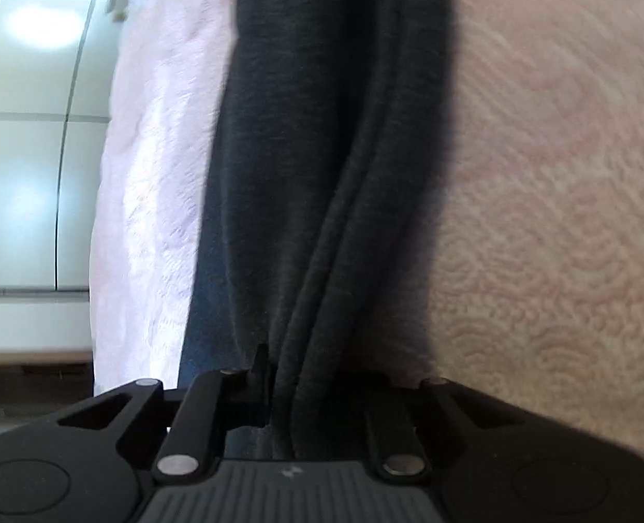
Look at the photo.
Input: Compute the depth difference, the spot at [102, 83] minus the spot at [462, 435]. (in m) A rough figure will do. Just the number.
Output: 1.5
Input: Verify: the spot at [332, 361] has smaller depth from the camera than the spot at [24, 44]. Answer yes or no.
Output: yes
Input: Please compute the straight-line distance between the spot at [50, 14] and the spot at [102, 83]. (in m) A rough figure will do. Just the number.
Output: 0.6
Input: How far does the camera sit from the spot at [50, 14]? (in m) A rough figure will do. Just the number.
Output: 1.3
